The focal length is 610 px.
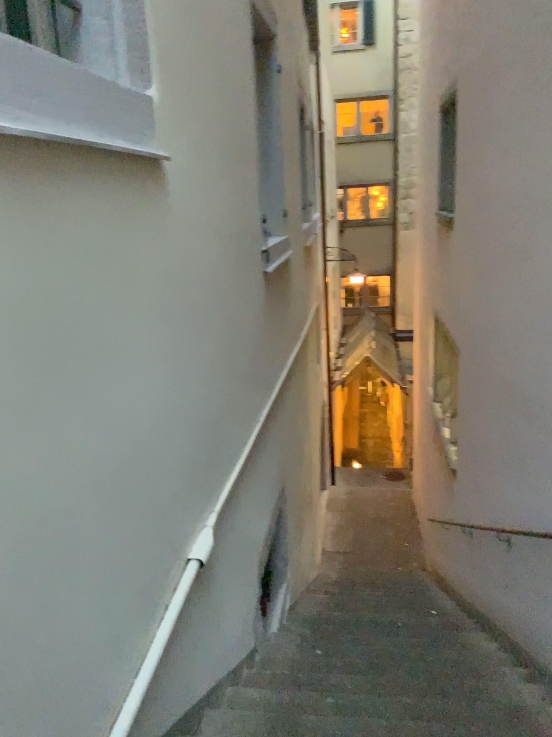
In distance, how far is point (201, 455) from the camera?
2.71 metres

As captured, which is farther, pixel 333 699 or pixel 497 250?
pixel 497 250

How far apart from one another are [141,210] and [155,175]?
207 millimetres

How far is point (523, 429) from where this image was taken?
3705 millimetres

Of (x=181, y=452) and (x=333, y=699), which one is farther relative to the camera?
(x=333, y=699)

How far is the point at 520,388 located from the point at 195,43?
8.65 ft

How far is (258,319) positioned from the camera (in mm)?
4188

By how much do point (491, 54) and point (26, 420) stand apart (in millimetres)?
3975

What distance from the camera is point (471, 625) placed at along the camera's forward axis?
4.37 meters

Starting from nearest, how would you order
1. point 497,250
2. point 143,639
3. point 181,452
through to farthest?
point 143,639 < point 181,452 < point 497,250

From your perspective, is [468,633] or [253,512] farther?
[468,633]

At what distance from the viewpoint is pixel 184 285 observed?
2.43m

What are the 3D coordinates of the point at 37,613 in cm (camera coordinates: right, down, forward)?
(-52, 55, 134)

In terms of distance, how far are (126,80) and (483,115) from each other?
3114 mm

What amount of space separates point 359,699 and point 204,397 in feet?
5.32

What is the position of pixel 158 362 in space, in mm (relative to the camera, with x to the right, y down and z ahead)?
(-409, 8, 2137)

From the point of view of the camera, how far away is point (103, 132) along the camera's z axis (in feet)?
5.44

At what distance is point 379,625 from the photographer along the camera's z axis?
4.28 m

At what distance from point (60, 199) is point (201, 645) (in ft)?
6.80

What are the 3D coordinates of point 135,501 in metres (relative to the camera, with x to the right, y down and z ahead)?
(-0.44, 0.44, 1.92)

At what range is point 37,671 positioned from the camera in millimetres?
1349

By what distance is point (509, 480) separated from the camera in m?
3.94

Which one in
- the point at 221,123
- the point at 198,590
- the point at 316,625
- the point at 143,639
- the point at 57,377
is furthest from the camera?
the point at 316,625
